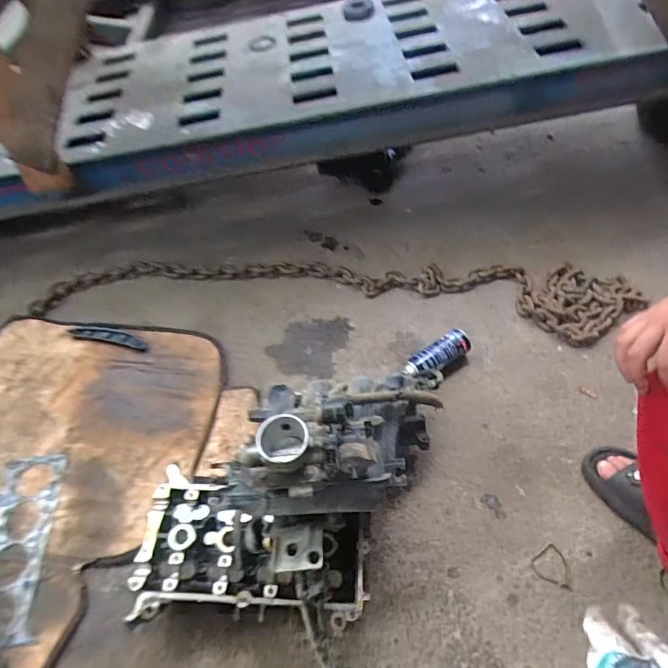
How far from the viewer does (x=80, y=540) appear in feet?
2.656

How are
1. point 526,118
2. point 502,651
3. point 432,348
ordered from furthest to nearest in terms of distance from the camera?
point 526,118 → point 432,348 → point 502,651

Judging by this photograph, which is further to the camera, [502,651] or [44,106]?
[44,106]

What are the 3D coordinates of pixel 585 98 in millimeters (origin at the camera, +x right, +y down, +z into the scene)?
(596, -557, 1049)

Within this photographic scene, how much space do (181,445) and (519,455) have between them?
2.203 ft

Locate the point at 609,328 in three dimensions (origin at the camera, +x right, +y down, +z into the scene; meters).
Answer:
(0.622, -0.012, 1.000)

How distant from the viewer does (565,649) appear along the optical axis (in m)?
0.684

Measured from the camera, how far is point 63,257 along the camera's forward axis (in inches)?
53.32

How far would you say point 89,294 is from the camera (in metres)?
1.227

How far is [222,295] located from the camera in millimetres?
1170

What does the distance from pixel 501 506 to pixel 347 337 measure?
482 millimetres

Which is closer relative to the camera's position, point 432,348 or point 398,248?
point 432,348

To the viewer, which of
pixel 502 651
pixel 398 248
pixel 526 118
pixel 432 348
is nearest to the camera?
pixel 502 651

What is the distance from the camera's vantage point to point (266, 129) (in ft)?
3.480

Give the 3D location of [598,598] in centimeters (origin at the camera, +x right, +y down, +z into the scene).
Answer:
(43.0, 43.1, 72.1)

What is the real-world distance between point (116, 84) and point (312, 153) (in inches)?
29.57

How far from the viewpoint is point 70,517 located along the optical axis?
0.838 m

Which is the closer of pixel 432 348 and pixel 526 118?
pixel 432 348

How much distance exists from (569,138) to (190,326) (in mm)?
1288

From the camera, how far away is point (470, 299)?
1103 mm

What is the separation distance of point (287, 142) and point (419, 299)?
1.651 ft

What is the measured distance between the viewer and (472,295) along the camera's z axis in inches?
43.46

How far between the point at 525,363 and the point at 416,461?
0.352 meters
